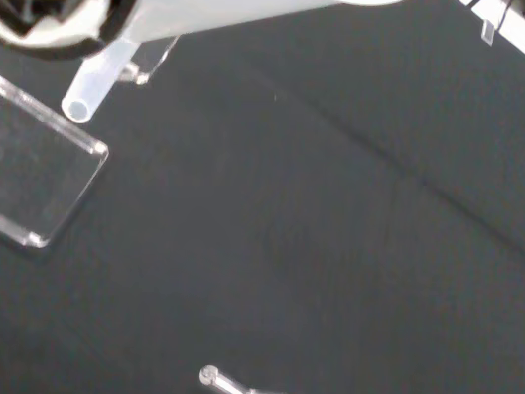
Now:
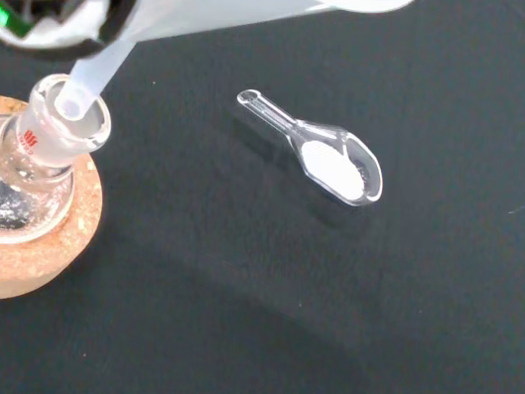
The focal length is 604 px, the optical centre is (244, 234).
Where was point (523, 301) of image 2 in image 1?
out of view
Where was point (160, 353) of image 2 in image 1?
out of view
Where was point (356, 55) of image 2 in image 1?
[319, 306]
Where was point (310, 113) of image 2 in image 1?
[268, 372]
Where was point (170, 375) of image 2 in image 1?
out of view
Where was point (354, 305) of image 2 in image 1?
out of view
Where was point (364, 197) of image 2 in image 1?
out of view
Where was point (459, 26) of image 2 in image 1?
[425, 256]
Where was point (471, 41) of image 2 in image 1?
[437, 269]
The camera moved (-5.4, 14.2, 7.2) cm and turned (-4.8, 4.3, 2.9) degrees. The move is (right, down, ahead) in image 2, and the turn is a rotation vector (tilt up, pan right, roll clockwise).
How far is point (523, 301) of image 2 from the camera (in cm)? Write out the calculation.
Same point in image 1: out of view, so can't triangulate
Estimated depth ~ 44.7 cm
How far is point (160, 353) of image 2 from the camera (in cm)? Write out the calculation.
Same point in image 1: out of view, so can't triangulate
Estimated depth ~ 28.1 cm
